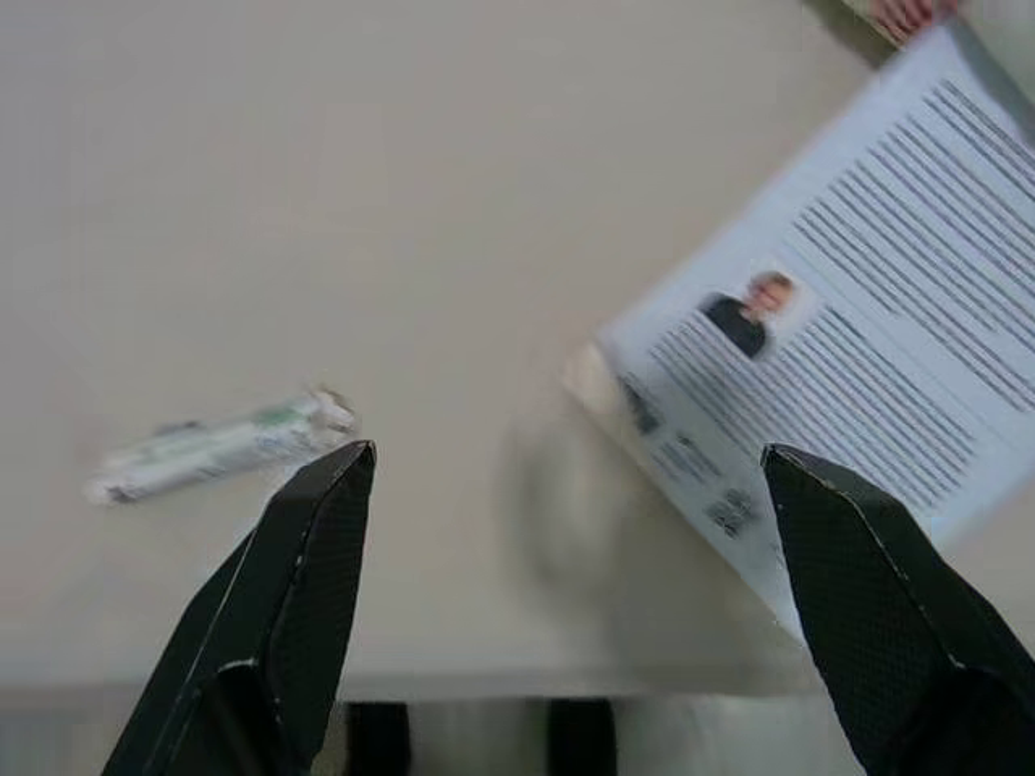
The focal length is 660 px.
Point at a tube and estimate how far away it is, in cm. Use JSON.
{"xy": [220, 448], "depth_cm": 31.2}
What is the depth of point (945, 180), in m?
0.250
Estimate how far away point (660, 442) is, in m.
0.266
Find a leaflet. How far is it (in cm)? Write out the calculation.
Position in the image: (840, 372)
Opposite edges: (757, 199), (1020, 484)
Size in pixels = √((1020 - 757)² + (484 - 199)²) = 388 px
Physical size ≈ 14.5 cm
Depth = focal length × physical size / size in pixels = 660 × 14.5 / 388 = 24.7 cm
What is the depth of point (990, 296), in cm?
24.3
